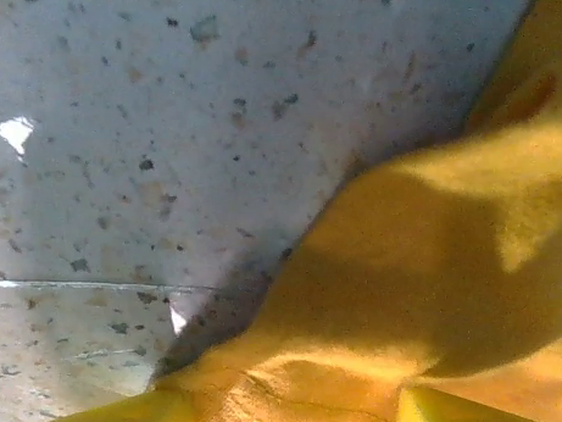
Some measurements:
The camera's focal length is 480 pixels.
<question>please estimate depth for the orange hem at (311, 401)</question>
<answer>9.2 cm.</answer>
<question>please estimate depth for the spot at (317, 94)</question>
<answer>6.4 cm.</answer>
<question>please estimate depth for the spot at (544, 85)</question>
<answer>6.3 cm.</answer>
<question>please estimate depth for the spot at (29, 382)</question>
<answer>8.4 cm.</answer>
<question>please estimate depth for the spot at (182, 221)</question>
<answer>7.1 cm.</answer>
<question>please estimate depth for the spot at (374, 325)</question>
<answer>8.2 cm.</answer>
